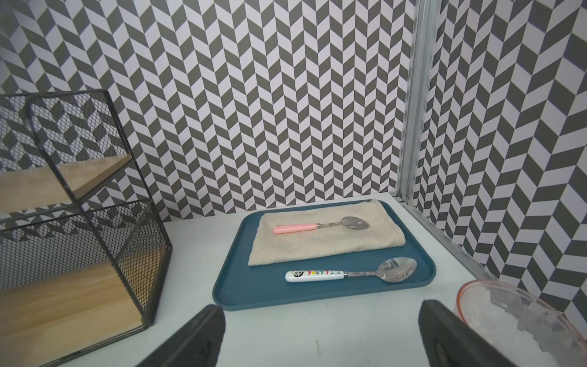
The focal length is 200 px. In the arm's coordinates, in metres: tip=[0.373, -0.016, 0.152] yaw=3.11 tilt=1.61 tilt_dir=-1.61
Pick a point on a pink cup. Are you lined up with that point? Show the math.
Pink cup: at (523, 317)
Spot straight below the gripper: below the picture
Error right in the picture ≈ 0.176 m
Error up in the picture ≈ 0.050 m
Picture right, in the arm's axes = (cos(yaw), sin(yaw)) = (cos(3.11), sin(3.11)) = (-1.000, 0.032)
Picture up, in the arm's axes = (-sin(yaw), cos(yaw)) = (-0.032, -1.000)
Move = error right × picture right + error up × picture up = 0.176 × (-1.000, 0.032) + 0.050 × (-0.032, -1.000) = (-0.178, -0.044) m
New position = tip + move = (0.373, -0.016) + (-0.178, -0.044) = (0.195, -0.060) m
Length of the move = √((-0.178)² + (-0.044)²) = 0.183 m
Lined up (within 0.02 m)? 0.183 ≥ 0.02, so no
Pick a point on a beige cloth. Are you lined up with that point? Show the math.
Beige cloth: at (324, 237)
Spot straight below the gripper: below the picture
Error right in the picture ≈ 0.025 m
Error up in the picture ≈ 0.231 m
Picture right, in the arm's axes = (cos(yaw), sin(yaw)) = (cos(3.11), sin(3.11)) = (-1.000, 0.032)
Picture up, in the arm's axes = (-sin(yaw), cos(yaw)) = (-0.032, -1.000)
Move = error right × picture right + error up × picture up = 0.025 × (-1.000, 0.032) + 0.231 × (-0.032, -1.000) = (-0.032, -0.230) m
New position = tip + move = (0.373, -0.016) + (-0.032, -0.230) = (0.341, -0.246) m
Length of the move = √((-0.032)² + (-0.230)²) = 0.232 m
Lined up (within 0.02 m)? 0.232 ≥ 0.02, so no
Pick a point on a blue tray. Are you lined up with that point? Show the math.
Blue tray: at (254, 286)
Spot straight below the gripper: below the picture
Error right in the picture ≈ -0.082 m
Error up in the picture ≈ 0.144 m
Picture right, in the arm's axes = (cos(yaw), sin(yaw)) = (cos(3.11), sin(3.11)) = (-1.000, 0.032)
Picture up, in the arm's axes = (-sin(yaw), cos(yaw)) = (-0.032, -1.000)
Move = error right × picture right + error up × picture up = -0.082 × (-1.000, 0.032) + 0.144 × (-0.032, -1.000) = (0.077, -0.147) m
New position = tip + move = (0.373, -0.016) + (0.077, -0.147) = (0.450, -0.163) m
Length of the move = √(0.077² + (-0.147)²) = 0.166 m
Lined up (within 0.02 m)? 0.166 ≥ 0.02, so no
